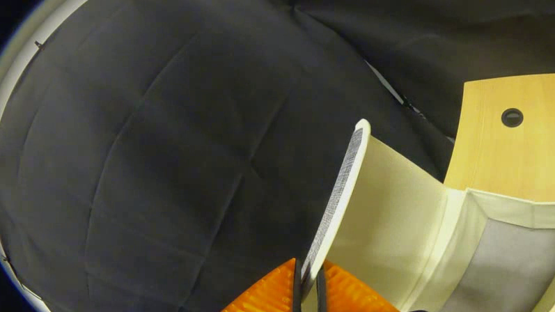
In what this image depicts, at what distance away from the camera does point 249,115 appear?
711 mm

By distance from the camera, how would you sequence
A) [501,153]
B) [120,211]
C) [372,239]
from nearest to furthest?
[372,239] < [501,153] < [120,211]

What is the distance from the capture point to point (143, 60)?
1.985ft

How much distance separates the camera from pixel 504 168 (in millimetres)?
287

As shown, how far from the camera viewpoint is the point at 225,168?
0.688 m

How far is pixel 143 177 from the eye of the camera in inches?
24.06

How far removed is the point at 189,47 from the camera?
0.645 metres

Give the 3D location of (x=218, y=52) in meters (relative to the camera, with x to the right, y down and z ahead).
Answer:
(-0.204, -0.390, 0.667)

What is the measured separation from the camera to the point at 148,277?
23.03 inches

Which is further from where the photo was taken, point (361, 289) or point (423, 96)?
point (423, 96)

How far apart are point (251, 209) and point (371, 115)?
0.574m

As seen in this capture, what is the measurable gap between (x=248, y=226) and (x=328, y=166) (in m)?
0.355

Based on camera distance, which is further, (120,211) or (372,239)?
(120,211)

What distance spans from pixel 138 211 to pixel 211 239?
0.256 m

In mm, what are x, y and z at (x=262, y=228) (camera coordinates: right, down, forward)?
(-53, 270, 717)

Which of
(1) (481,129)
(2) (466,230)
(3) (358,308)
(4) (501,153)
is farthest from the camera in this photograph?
(1) (481,129)

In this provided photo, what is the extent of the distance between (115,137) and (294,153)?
589 millimetres

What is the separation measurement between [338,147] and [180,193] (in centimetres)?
55.0

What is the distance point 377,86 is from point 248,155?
0.564 meters

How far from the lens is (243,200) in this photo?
2.301 feet

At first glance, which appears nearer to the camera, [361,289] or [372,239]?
[361,289]

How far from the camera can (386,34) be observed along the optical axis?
582mm

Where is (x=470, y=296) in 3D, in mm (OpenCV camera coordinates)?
(319, 272, 205)
